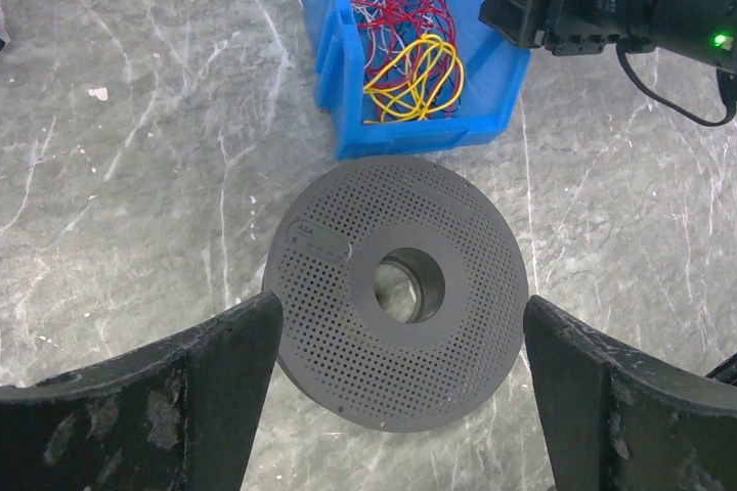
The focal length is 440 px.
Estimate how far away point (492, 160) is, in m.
0.453
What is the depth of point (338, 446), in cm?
33.7
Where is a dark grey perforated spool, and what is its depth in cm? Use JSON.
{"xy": [394, 373], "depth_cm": 29.8}
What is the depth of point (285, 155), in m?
0.374
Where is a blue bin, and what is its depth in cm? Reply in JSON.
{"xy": [494, 60], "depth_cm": 37.8}
